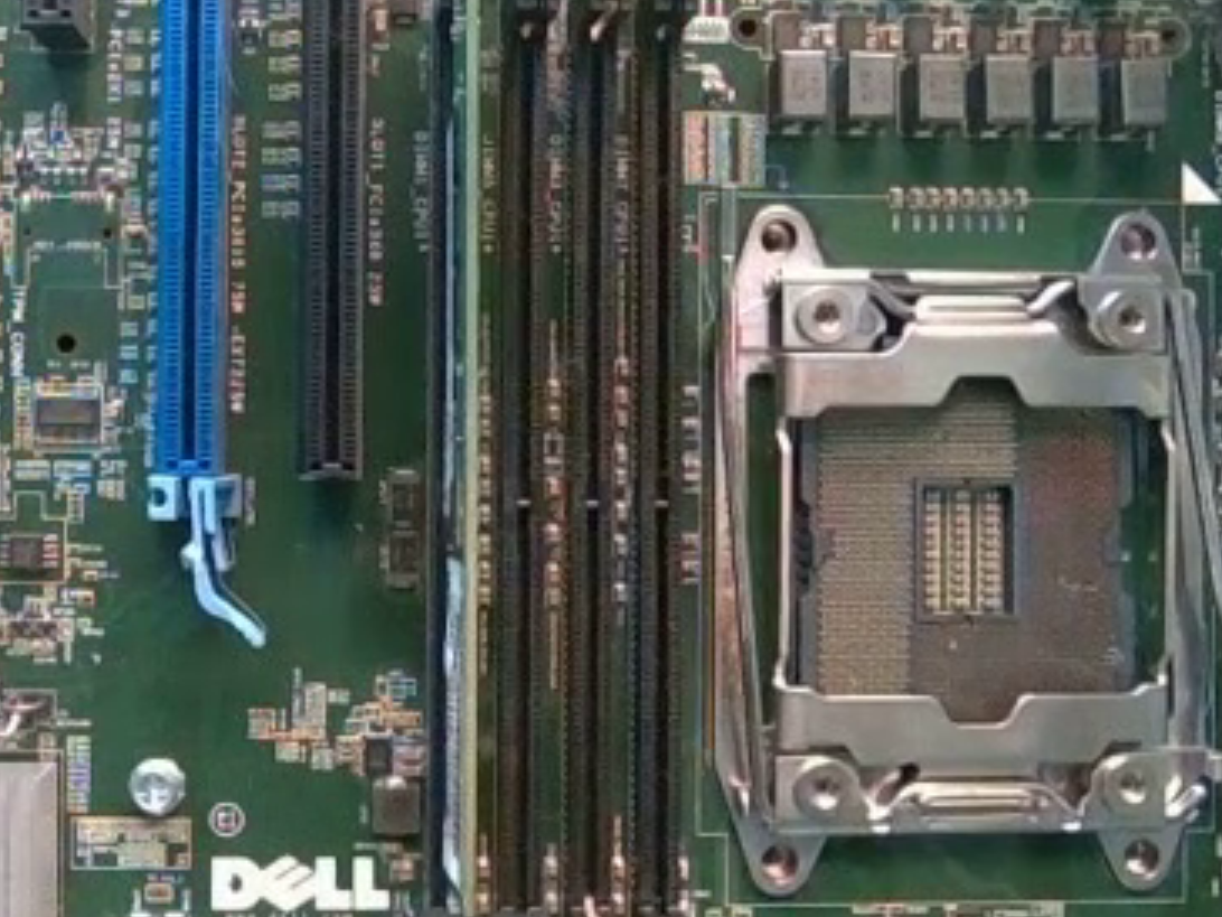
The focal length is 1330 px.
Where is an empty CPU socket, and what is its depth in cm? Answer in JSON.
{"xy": [971, 549], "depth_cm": 20.1}
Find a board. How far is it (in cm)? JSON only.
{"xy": [287, 888], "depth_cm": 19.9}
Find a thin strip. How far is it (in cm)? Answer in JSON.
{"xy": [448, 428], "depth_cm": 19.6}
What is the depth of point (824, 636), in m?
0.199
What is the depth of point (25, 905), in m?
0.191
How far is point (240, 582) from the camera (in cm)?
20.0
